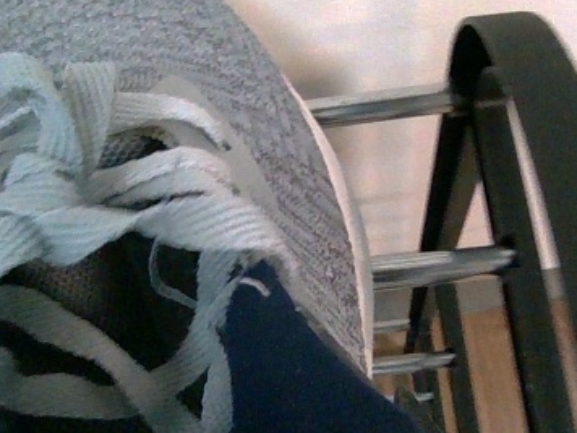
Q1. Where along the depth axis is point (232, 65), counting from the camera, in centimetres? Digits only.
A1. 16.9

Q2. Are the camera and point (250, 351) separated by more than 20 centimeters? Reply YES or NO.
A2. NO

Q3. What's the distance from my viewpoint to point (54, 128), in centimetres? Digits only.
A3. 10.8

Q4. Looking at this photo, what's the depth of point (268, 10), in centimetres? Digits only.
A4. 23.2

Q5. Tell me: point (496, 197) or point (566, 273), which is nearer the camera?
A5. point (566, 273)

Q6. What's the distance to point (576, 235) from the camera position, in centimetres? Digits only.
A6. 12.0

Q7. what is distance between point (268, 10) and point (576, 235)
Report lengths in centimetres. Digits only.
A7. 14.8

